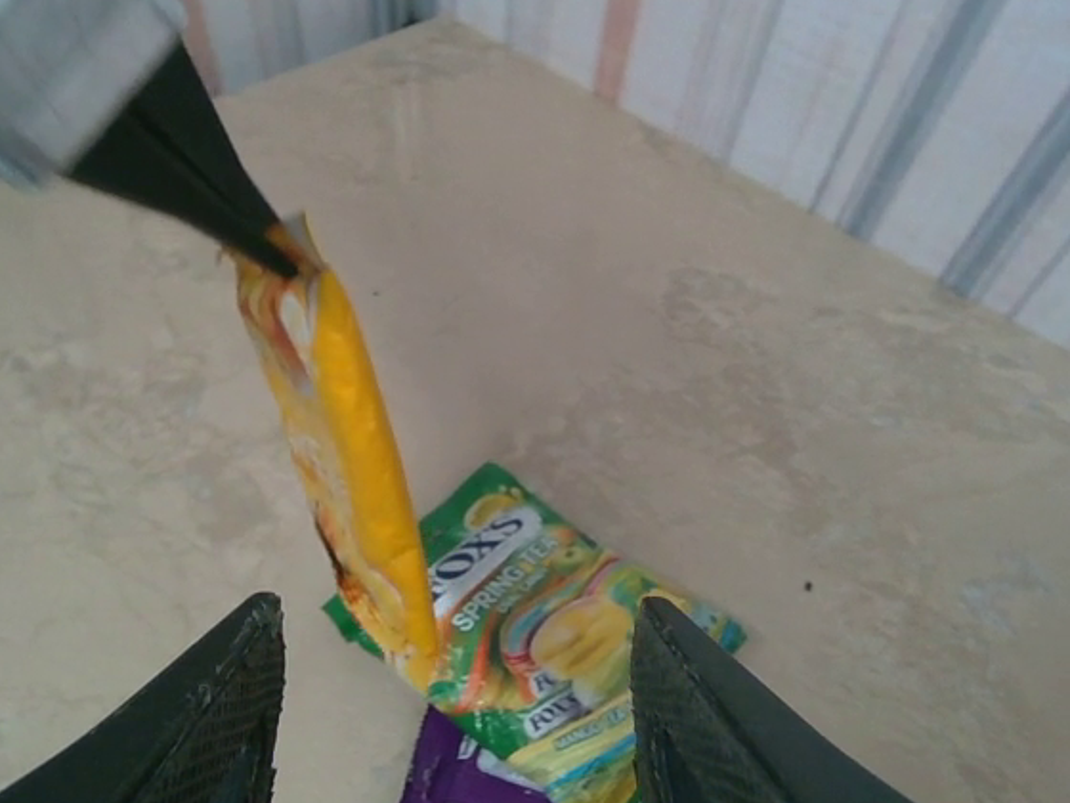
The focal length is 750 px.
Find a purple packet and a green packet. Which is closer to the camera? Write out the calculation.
Purple packet: at (465, 796), depth: about 31.9 cm
Green packet: at (537, 605), depth: about 35.4 cm
Depths: 31.9 < 35.4
Closer: purple packet
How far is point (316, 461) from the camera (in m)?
0.250
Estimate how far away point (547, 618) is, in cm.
34.8
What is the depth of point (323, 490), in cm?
25.3
